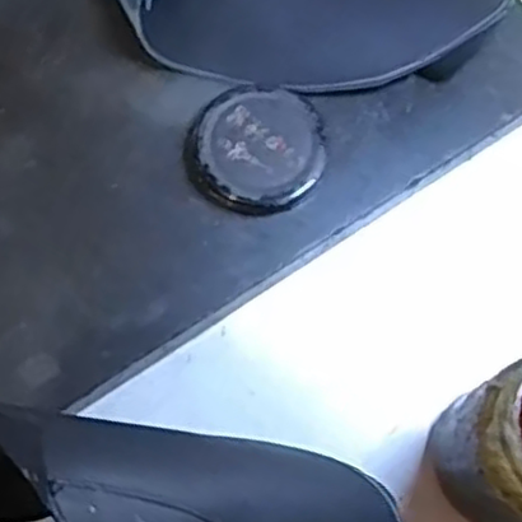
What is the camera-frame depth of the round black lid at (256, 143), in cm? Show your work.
Edges: (183, 154), (327, 154)
True size parallel to the image plane ≈ 6.9 cm
Size in the image = 327 - 183 = 144 px
Focal length ≈ 840 px
Depth = focal length · true size / size in the image = 840 · 6.9 / 144 = 40.2 cm
